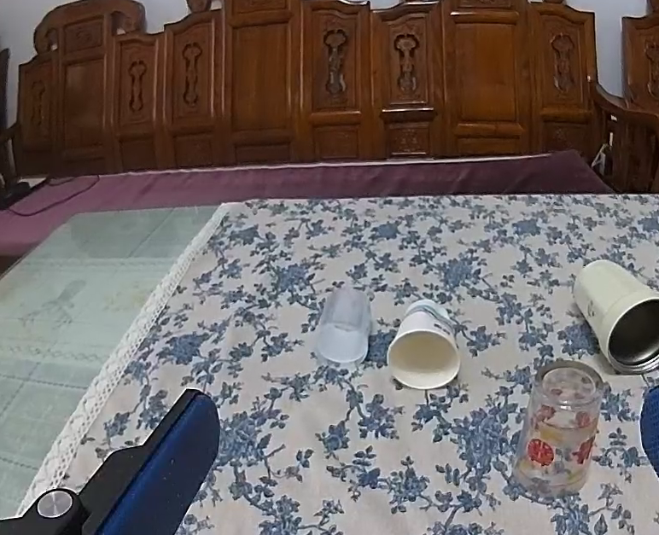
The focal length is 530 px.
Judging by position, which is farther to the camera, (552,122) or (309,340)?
(552,122)

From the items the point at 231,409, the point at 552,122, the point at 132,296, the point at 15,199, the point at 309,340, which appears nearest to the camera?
the point at 231,409

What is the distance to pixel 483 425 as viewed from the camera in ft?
1.49

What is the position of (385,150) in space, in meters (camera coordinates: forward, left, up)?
(1.556, -0.164, 0.353)

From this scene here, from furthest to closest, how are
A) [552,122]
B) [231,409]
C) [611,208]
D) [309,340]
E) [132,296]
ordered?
1. [552,122]
2. [611,208]
3. [132,296]
4. [309,340]
5. [231,409]

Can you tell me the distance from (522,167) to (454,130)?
25.3cm

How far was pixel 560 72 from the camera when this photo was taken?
140.3 cm

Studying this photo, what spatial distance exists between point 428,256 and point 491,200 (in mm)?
246

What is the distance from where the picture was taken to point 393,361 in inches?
19.94

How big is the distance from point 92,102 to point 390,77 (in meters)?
1.08

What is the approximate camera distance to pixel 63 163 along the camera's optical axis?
1791 mm

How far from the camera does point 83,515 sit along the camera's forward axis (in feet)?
0.24

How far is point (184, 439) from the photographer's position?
104 mm

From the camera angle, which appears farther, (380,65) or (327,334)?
(380,65)

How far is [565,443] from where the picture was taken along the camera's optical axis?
1.111 ft

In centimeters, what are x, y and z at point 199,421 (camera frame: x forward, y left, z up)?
(11.1, 3.0, -3.4)

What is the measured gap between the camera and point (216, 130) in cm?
163.8

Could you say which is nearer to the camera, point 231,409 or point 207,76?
point 231,409

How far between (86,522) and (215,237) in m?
0.83

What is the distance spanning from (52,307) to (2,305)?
4.60 inches

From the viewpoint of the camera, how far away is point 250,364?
577 millimetres

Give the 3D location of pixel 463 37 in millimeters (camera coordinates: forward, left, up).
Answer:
(1439, -384, 697)

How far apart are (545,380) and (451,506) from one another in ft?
0.42
